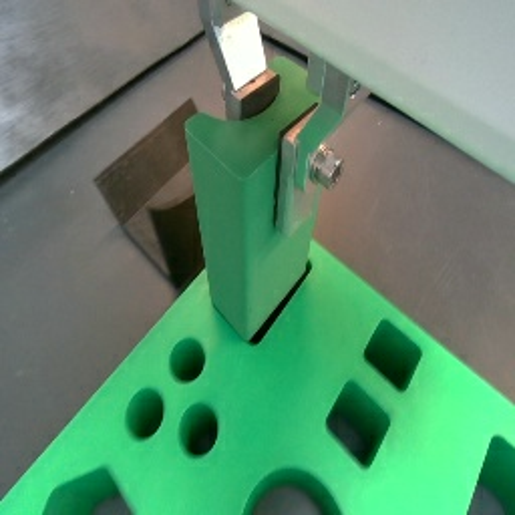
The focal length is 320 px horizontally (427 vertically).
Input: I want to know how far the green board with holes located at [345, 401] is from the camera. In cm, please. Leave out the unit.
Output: 19.7
